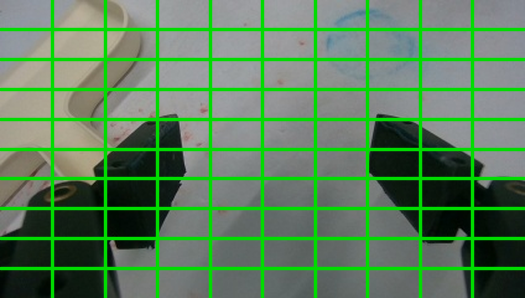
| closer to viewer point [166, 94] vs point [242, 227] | point [242, 227] |
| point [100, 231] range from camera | 6.1 cm |
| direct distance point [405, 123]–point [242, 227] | 8.0 cm |
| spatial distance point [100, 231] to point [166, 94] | 11.8 cm |
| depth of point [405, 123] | 9.3 cm |
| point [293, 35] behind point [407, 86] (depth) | 2.8 cm |
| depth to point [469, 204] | 7.0 cm |
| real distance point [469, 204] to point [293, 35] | 12.9 cm |
